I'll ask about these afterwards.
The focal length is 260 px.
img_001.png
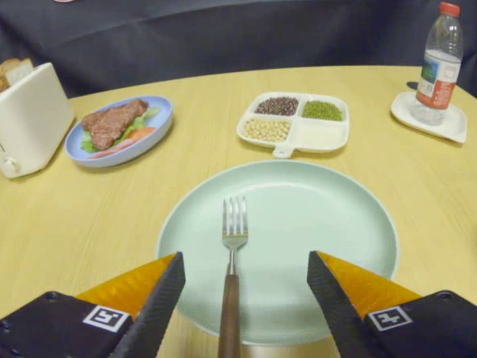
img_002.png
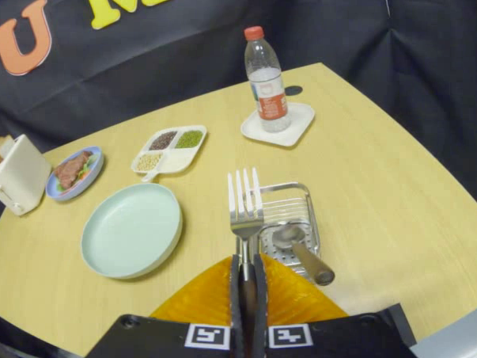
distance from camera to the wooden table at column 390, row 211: 11.9 inches.
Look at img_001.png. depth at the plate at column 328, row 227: 9.1 inches.
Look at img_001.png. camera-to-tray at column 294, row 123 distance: 14.0 inches.
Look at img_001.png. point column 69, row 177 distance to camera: 13.8 inches.
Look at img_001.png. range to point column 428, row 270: 6.8 inches.
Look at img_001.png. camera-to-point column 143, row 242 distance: 9.9 inches.
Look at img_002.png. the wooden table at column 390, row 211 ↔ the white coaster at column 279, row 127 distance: 11.1 inches.
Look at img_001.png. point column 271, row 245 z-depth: 9.0 inches.
